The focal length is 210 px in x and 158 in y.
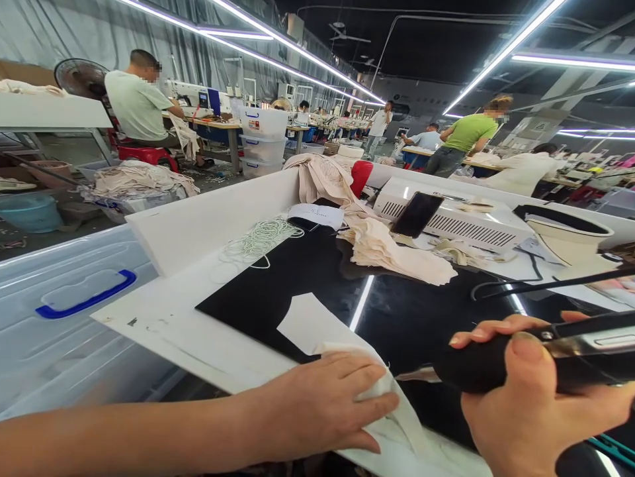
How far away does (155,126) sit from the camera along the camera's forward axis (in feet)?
5.463

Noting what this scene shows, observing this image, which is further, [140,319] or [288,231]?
[288,231]

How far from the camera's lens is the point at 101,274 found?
42.0cm

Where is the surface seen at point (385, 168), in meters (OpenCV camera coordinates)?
(0.257, -0.348, 0.787)

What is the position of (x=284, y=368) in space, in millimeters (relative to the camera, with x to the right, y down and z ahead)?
(-40, 205, 242)

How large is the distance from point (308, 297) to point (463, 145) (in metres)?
2.902

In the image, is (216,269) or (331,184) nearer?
(216,269)

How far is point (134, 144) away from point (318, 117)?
3.280 metres

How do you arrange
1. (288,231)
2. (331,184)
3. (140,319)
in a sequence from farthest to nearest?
(331,184) > (288,231) > (140,319)

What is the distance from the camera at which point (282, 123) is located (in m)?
2.283

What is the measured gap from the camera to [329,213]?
0.534 meters

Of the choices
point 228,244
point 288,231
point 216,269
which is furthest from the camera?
point 288,231

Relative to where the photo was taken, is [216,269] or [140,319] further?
[216,269]

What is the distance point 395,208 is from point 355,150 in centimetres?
35.5

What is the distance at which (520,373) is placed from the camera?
0.426ft

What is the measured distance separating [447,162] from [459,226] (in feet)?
7.507

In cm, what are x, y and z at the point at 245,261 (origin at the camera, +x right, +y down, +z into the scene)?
(-13.8, 6.0, 38.8)

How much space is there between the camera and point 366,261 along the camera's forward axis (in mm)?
421

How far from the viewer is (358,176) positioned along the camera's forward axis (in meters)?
0.681

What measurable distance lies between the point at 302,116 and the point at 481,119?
2.328 m

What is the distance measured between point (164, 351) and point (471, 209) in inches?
29.68

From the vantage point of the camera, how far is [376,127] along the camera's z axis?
4.525 metres

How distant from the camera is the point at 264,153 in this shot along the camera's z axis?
230.7 cm
